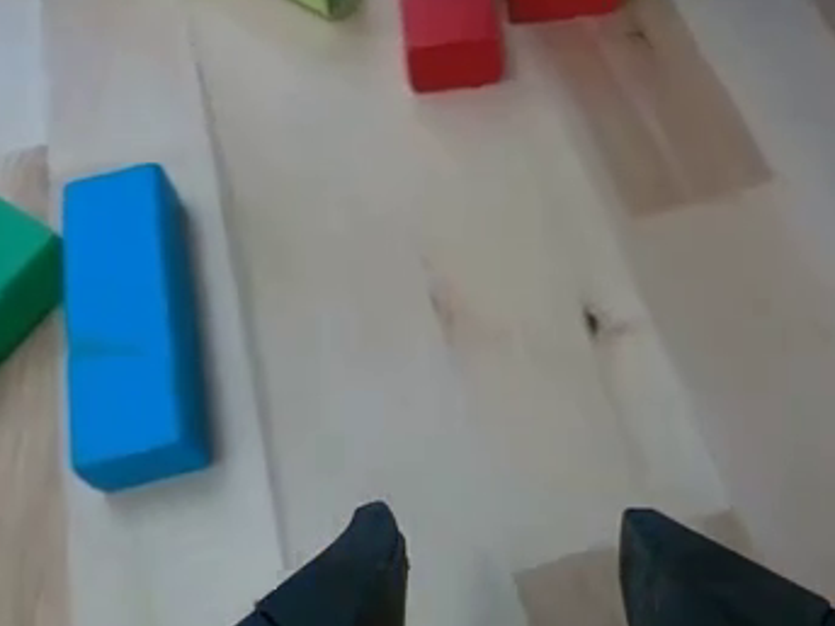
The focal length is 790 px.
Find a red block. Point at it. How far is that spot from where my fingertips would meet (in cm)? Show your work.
Where the fingertips would meet: pixel (512, 550), depth ≈ 11.0 cm
Red block: pixel (450, 20), depth ≈ 20.0 cm
Ahead = object depth − fingertip depth = 20.0 − 11.0 = 9.0 cm
Right of the fingertips ≈ -0.7 cm
Down from the fingertips ≈ -11.9 cm
Distance = √(ahead² + right² + down²) = √(9.0² + (-0.7)² + (-11.9)²) = 14.9 cm
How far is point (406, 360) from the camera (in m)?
0.175
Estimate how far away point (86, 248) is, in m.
0.177
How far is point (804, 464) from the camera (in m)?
0.159
